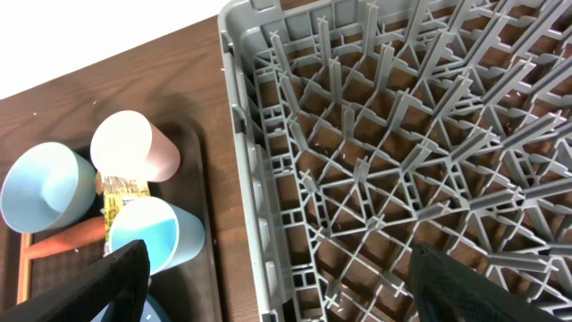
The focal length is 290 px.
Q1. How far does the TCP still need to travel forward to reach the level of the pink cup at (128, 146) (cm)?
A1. 25.8 centimeters.

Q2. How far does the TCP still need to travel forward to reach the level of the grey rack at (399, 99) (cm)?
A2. 20.1 centimeters.

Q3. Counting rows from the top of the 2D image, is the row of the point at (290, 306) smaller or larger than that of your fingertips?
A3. Larger.

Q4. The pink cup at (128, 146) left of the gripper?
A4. Yep.

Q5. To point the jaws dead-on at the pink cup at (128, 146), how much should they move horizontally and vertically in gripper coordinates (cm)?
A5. Left 19.3 centimeters; down 6.2 centimeters.

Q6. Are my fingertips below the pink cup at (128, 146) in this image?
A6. Yep.

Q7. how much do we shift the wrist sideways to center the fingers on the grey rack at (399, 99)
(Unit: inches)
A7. Right 4.3 inches.

